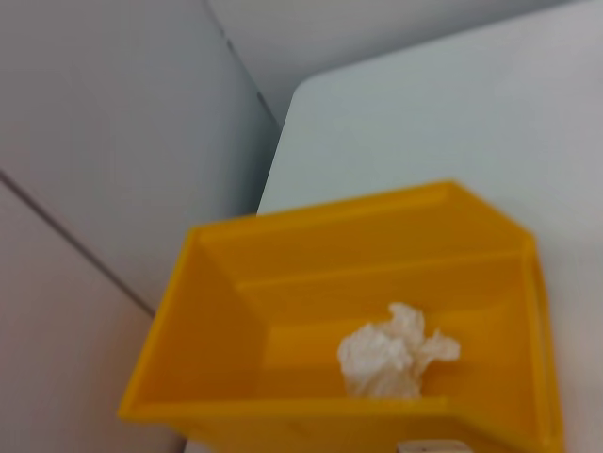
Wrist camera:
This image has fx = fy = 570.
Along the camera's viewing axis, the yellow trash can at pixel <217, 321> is 376mm out.
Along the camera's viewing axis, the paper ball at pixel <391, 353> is 349mm out.
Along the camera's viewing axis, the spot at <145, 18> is 498mm out.
